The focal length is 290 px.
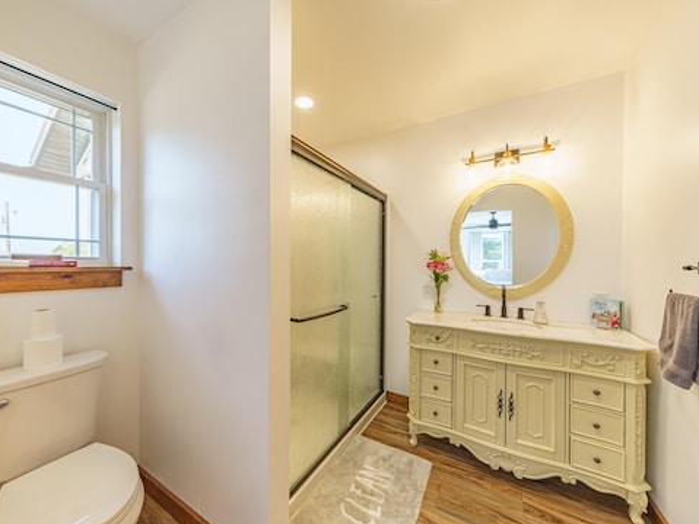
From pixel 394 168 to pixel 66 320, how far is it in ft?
7.84

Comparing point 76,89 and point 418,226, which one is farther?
point 418,226

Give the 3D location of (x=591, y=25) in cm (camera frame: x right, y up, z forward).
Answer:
(118, 116, 152)

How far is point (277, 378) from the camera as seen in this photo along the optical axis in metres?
1.10

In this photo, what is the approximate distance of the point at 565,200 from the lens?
6.63ft

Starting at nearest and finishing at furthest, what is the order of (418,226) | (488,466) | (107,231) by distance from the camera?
(107,231) → (488,466) → (418,226)

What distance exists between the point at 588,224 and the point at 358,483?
6.96 feet

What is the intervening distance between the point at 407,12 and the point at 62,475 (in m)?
2.38

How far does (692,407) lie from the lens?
1.21m

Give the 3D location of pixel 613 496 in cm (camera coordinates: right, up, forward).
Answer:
(136, -122, 158)

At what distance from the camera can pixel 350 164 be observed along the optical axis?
9.03 feet

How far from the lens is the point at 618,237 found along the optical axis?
6.22ft

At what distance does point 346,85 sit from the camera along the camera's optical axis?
1917 millimetres

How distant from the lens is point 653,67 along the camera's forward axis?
1.54 meters

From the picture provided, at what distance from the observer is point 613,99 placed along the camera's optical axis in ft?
6.21

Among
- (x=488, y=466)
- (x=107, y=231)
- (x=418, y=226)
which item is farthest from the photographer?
(x=418, y=226)

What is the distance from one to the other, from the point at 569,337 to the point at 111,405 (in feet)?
7.93

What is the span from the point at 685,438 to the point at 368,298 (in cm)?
168

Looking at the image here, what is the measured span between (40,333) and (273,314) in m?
1.01

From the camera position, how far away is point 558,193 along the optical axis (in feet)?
6.68

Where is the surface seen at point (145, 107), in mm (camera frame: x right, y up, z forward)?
(-1109, 833, 1520)
